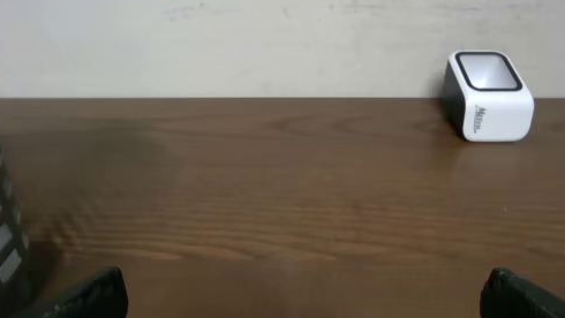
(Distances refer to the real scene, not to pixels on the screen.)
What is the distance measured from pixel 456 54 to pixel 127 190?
0.46 meters

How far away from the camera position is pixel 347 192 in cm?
39.3

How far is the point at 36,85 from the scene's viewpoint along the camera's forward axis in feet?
2.04

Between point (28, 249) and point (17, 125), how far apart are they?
1.137ft

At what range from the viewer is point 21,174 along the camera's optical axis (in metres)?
0.44

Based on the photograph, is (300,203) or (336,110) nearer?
(300,203)

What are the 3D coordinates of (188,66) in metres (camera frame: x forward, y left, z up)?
(0.595, 0.147, 0.146)

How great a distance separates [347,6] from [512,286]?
1.720 feet

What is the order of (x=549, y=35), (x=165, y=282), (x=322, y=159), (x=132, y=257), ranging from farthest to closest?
1. (x=549, y=35)
2. (x=322, y=159)
3. (x=132, y=257)
4. (x=165, y=282)

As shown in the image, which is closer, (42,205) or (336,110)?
(42,205)

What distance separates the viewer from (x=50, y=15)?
1.847 ft

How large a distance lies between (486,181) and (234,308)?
30.0 centimetres

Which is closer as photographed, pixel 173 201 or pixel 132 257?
pixel 132 257

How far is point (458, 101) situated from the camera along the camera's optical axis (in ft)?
1.57

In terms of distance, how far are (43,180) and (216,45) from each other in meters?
0.30

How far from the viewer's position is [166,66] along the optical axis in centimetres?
59.6

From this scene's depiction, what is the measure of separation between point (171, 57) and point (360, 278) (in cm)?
45.1

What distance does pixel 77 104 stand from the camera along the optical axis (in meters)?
0.61

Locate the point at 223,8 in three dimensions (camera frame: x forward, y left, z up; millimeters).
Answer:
(549, 86, 220)

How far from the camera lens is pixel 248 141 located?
1.614 ft

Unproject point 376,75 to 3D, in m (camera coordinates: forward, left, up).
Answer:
(0.588, -0.150, 0.133)

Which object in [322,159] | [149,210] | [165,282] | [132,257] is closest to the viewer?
[165,282]

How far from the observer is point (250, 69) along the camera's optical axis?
59.4 centimetres
